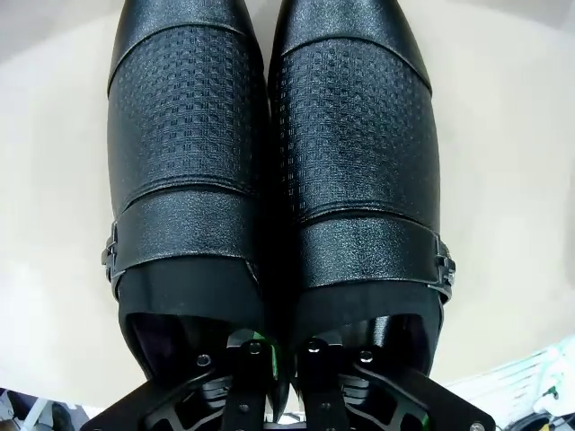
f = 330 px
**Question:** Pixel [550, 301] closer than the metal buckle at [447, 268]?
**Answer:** no

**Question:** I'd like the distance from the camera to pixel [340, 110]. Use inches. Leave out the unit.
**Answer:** 4.7

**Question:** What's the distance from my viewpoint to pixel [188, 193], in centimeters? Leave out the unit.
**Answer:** 10.5

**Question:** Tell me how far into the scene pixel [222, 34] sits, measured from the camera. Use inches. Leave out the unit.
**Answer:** 4.7

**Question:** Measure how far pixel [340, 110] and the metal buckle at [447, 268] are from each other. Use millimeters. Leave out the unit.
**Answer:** 76

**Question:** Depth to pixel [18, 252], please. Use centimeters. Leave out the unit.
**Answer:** 18.7

